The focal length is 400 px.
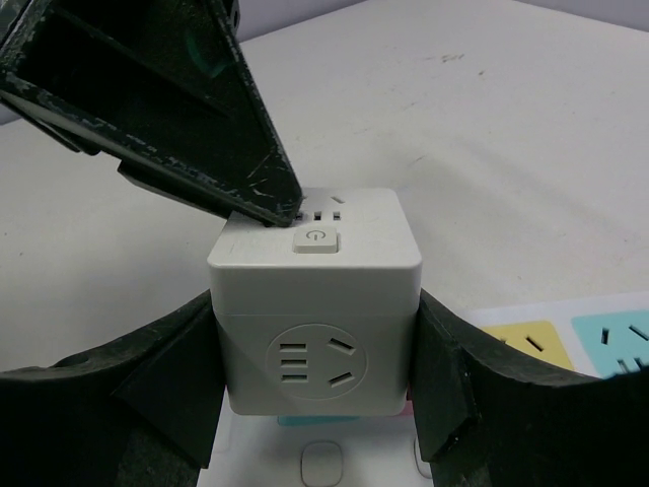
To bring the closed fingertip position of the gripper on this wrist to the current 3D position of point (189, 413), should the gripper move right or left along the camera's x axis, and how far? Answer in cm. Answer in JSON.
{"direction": "left", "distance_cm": 3.1}

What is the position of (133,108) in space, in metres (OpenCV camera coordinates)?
(-0.053, -0.035, 0.105)

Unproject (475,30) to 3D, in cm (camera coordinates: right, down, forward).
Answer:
(14.7, -21.8, 40.9)

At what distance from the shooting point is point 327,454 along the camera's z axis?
138 mm

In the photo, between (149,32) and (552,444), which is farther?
(149,32)

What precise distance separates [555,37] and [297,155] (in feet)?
0.922

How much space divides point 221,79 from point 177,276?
0.526 ft

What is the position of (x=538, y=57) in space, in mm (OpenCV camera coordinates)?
(186, -166, 355)

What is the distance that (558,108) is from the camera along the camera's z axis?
0.302 m

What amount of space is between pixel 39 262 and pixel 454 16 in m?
0.460

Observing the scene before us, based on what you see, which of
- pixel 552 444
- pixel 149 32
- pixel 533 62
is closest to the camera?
pixel 552 444

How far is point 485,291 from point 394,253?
0.121 meters

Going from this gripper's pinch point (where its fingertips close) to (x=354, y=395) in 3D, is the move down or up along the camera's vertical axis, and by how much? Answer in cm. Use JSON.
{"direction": "down", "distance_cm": 2.7}

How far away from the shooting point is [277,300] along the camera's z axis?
0.104m

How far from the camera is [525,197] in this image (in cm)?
24.5

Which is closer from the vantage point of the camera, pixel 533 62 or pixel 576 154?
pixel 576 154

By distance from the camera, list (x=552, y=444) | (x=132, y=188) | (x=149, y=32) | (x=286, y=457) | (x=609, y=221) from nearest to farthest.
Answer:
1. (x=552, y=444)
2. (x=149, y=32)
3. (x=286, y=457)
4. (x=609, y=221)
5. (x=132, y=188)

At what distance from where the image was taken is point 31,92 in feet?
0.301

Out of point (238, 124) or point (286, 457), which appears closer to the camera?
point (238, 124)

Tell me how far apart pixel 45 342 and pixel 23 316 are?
0.103 feet

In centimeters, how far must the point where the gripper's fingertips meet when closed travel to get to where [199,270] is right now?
12.1

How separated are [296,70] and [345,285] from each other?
358 millimetres

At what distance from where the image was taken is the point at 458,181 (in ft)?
0.865

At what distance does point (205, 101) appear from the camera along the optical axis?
4.27 inches

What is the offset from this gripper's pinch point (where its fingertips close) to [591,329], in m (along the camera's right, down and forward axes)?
(0.107, 0.016, 0.005)

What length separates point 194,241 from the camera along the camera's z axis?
260mm

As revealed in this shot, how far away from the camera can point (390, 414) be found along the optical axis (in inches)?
4.81
